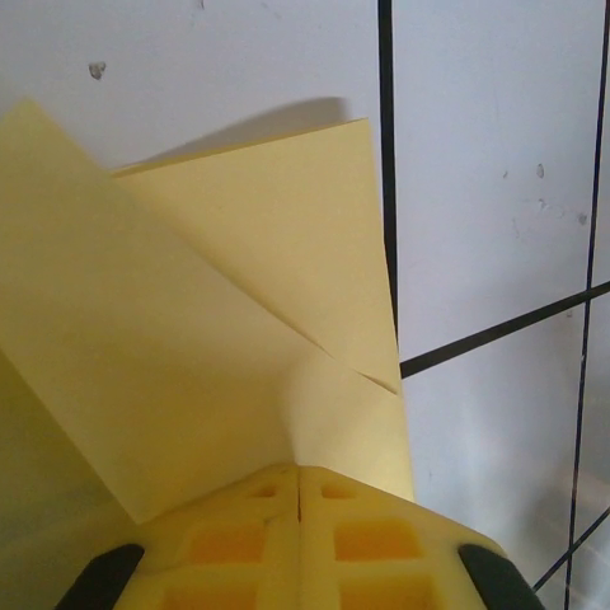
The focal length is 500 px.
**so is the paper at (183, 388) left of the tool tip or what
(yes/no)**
Yes.

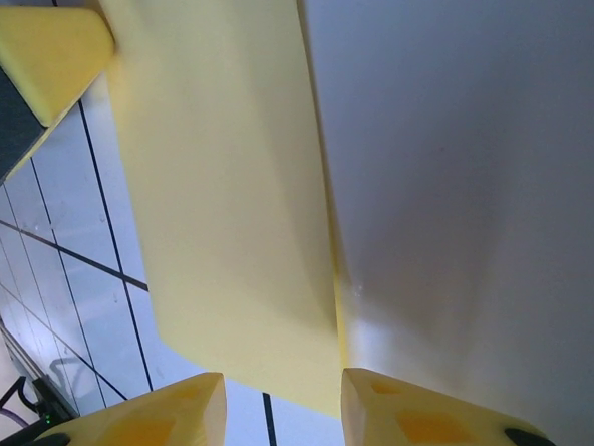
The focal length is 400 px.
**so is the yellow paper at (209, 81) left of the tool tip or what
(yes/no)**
Yes.

